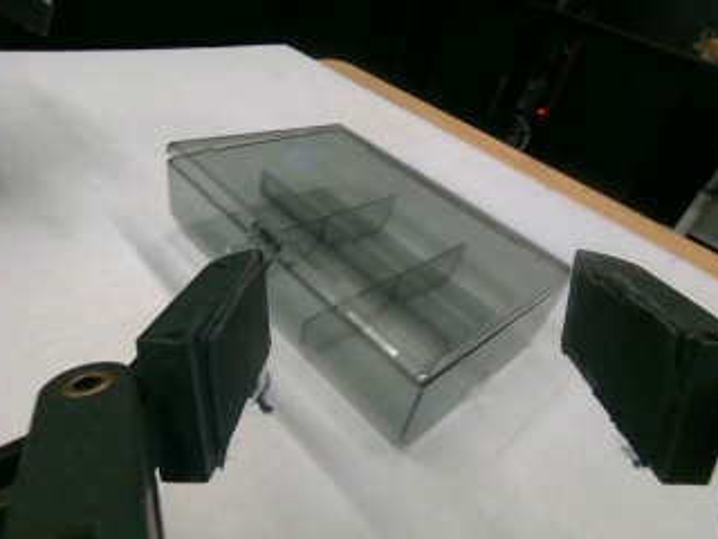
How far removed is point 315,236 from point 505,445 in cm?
15.0

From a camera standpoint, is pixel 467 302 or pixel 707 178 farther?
pixel 707 178

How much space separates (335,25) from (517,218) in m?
1.198

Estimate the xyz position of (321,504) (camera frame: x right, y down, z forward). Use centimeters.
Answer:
(-1.3, 8.4, 17.6)

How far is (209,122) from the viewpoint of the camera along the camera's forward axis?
1.342ft

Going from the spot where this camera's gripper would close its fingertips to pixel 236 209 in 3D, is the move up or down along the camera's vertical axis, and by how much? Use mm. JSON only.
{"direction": "up", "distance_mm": 34}

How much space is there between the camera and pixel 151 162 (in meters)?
0.339

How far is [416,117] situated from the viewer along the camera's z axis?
517 millimetres

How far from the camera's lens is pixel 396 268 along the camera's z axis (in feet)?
0.965

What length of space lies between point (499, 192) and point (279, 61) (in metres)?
0.323

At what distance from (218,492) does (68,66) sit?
17.00 inches

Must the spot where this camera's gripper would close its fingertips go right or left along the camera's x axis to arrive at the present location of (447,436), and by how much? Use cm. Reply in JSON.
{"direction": "right", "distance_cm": 2.5}

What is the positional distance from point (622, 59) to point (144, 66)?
5.437ft

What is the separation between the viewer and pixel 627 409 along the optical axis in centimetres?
7.9

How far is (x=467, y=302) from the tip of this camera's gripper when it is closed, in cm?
17.5

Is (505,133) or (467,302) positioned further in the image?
(505,133)

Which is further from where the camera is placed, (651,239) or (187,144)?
(651,239)

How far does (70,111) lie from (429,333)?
0.323m

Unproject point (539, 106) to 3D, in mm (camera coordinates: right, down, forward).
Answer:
(730, -656, 1934)

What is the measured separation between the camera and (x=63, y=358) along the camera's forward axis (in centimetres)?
20.4

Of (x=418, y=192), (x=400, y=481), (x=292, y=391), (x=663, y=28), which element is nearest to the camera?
(x=400, y=481)

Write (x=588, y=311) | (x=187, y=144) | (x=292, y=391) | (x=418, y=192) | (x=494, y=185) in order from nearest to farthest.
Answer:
(x=588, y=311) → (x=292, y=391) → (x=187, y=144) → (x=418, y=192) → (x=494, y=185)

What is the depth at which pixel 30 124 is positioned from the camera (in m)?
0.349

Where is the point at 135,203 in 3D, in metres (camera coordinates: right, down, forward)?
(-0.135, -0.040, 0.300)

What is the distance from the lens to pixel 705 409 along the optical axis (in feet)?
0.220

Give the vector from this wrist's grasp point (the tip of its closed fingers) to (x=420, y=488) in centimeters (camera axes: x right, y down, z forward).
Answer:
(1.1, 7.8, 7.5)

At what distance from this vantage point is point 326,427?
201 mm
